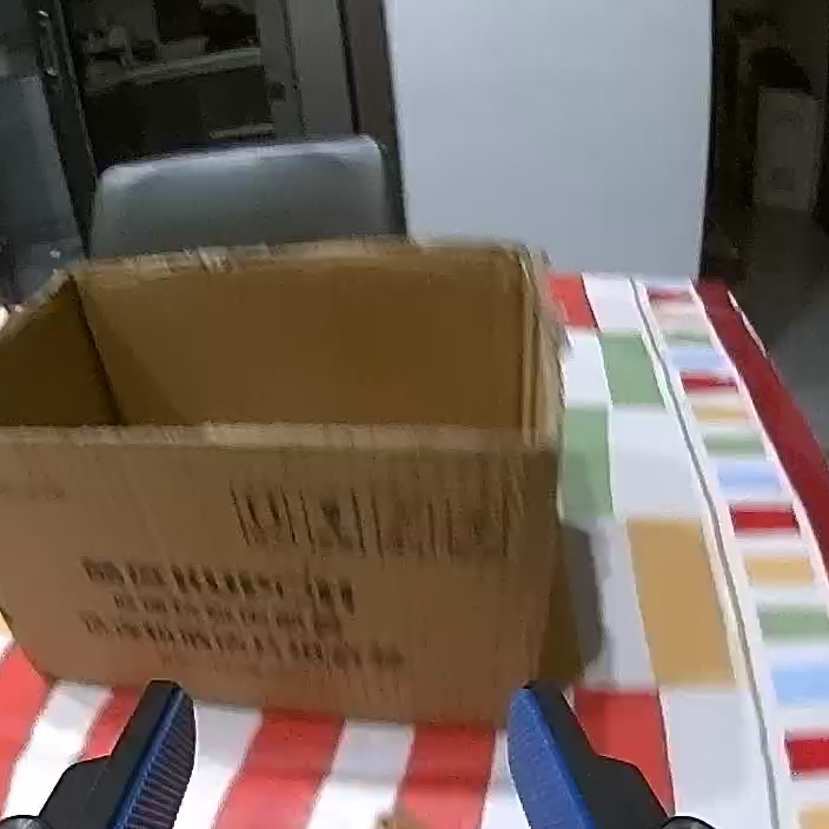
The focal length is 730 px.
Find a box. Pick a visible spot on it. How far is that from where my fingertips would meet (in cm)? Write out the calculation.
Where the fingertips would meet: pixel (357, 701), depth ≈ 12.9 cm
Box: pixel (252, 478), depth ≈ 20.7 cm
Ahead = object depth - fingertip depth = 20.7 - 12.9 = 7.8 cm
Right of the fingertips ≈ -2.9 cm
Down from the fingertips ≈ -4.3 cm
Total distance = √(ahead² + right² + down²) = √(7.8² + (-2.9)² + (-4.3)²) = 9.4 cm
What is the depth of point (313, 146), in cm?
72.7
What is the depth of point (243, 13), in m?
2.922
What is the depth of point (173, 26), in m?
3.019
